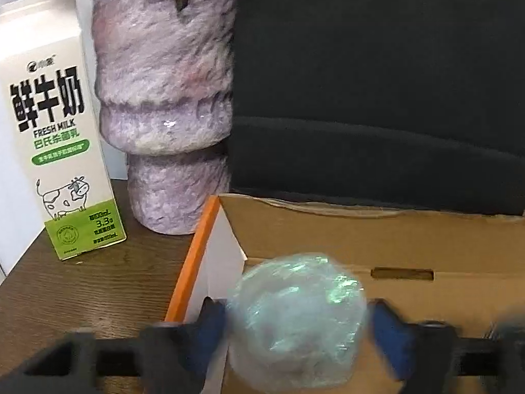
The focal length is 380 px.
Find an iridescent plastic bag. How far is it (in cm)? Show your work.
Position in the image: (296, 311)
Edge pixels: (230, 327), (363, 321)
Size in the image = √((363 − 230)² + (327 − 321)²) = 133 px
Actual size ≈ 4.9 cm
Depth = focal length × actual size ÷ size in the image = 380 × 4.9 ÷ 133 = 14.0 cm
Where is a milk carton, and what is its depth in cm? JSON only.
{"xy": [40, 56], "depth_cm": 21.3}
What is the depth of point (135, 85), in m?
0.250
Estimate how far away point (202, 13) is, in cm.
23.5
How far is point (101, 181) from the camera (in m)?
0.295
